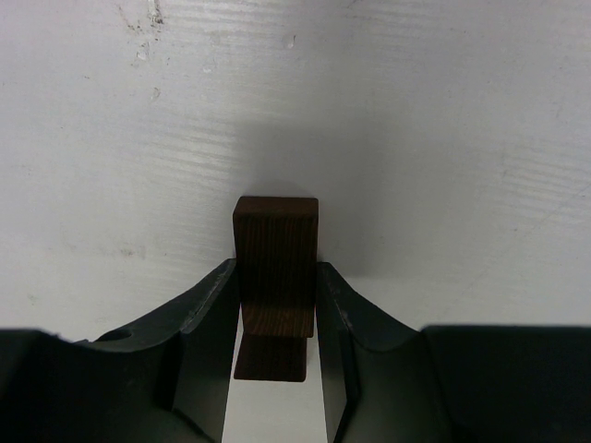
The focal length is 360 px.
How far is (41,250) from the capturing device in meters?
0.152

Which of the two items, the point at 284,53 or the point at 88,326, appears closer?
the point at 284,53

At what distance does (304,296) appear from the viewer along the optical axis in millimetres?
140

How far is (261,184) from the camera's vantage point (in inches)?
5.17

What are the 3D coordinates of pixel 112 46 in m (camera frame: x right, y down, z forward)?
(-0.055, -0.056, 0.110)

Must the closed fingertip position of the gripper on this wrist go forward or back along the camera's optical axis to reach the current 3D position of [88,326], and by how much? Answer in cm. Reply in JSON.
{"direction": "forward", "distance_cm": 2.6}

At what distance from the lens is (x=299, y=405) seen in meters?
0.199

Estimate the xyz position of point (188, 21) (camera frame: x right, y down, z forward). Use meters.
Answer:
(-0.030, -0.061, 0.105)

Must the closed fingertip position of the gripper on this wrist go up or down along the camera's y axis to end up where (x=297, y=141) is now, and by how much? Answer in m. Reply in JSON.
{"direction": "up", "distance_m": 0.046}

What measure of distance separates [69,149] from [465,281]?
0.529ft

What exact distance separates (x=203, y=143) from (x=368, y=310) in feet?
0.257

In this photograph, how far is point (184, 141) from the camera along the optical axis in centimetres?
12.5

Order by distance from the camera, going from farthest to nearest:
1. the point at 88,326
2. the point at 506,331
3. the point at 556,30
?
the point at 88,326
the point at 556,30
the point at 506,331

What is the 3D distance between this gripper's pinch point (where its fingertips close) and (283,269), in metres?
0.016

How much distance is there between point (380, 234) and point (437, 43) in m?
0.067

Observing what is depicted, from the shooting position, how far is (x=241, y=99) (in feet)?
0.382

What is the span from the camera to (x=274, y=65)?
4.36 inches

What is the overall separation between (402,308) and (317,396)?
2.88 inches

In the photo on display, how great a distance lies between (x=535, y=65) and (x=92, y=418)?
13.7 cm

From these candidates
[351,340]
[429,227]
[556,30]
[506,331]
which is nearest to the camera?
[506,331]

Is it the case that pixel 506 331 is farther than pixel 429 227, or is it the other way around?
pixel 429 227

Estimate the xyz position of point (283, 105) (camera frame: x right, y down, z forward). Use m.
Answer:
(-0.003, -0.039, 0.117)

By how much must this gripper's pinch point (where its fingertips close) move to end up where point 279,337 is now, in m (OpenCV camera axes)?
(0.000, 0.029, 0.003)

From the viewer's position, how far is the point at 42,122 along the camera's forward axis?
12.3 centimetres

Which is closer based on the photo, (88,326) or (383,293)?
(383,293)

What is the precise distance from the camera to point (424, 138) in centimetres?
12.0

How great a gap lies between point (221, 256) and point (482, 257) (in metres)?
0.105
